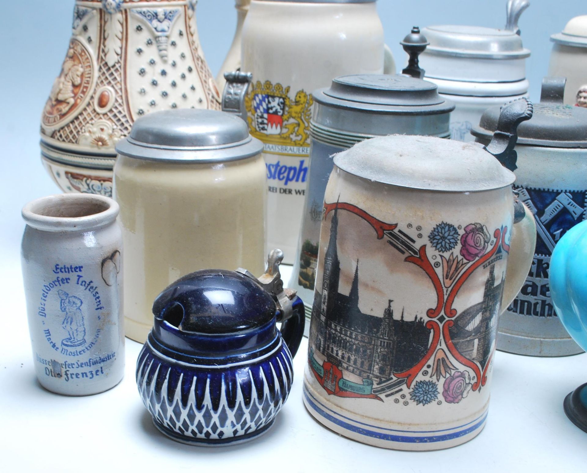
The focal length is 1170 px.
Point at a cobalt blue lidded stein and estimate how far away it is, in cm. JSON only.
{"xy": [220, 355], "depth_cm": 56.1}
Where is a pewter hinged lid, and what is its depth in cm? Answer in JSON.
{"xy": [440, 158], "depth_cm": 55.9}
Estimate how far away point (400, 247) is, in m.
0.556
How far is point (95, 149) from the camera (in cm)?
79.5
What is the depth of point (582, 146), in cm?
65.9
